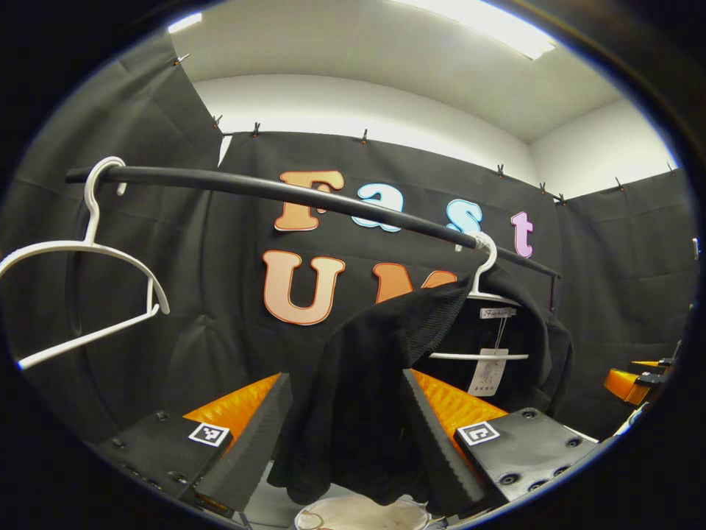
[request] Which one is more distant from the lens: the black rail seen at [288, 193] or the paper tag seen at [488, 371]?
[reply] It would be the paper tag.
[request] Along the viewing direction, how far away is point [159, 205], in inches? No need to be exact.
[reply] About 23 inches.
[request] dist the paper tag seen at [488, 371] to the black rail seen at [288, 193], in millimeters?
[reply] Straight line: 370 millimeters.
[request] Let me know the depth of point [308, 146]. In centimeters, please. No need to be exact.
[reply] 107 centimeters.
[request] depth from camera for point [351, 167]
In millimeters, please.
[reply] It's 1054 millimeters away.
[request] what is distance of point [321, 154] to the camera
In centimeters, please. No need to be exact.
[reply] 106 centimeters from the camera.
